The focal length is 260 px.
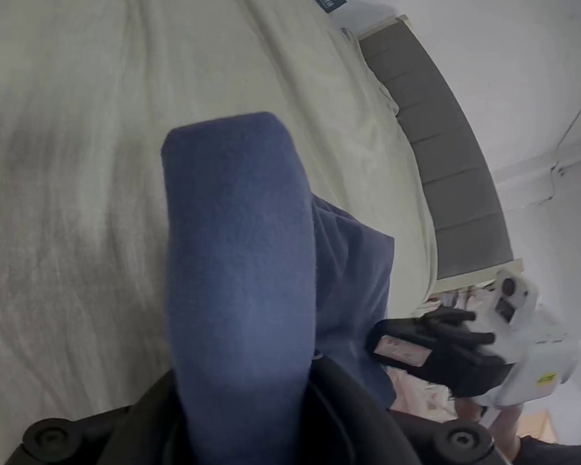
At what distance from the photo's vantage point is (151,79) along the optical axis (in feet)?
0.319

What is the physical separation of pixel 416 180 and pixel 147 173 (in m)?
0.834

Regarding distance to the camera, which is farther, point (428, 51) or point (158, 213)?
point (428, 51)

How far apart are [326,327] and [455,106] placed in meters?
1.000

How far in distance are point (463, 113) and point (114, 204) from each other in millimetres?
1056

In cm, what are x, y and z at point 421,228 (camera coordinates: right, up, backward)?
(38.5, 1.1, -69.9)

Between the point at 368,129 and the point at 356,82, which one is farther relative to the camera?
the point at 356,82

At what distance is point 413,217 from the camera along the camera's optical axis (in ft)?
2.147

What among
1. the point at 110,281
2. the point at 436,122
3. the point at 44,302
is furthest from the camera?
the point at 436,122

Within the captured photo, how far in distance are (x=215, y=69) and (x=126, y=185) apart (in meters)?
0.107

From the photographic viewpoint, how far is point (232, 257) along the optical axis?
58 mm

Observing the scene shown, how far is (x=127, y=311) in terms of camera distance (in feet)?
0.249

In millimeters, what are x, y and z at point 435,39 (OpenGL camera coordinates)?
(897, 1101, -1070)

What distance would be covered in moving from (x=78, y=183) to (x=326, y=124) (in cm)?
27.8

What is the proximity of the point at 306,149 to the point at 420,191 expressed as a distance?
0.676 m

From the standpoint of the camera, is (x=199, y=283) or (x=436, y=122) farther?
(x=436, y=122)

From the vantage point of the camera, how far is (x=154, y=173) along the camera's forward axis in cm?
9.4

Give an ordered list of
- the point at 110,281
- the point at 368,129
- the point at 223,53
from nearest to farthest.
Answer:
the point at 110,281 → the point at 223,53 → the point at 368,129

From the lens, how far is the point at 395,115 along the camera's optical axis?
0.871 meters

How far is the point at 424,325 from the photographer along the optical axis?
178 mm

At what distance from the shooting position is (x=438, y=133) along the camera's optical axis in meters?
0.793

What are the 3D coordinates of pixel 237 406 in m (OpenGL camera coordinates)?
(-0.013, -0.046, -0.057)

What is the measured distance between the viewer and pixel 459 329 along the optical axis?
163 millimetres
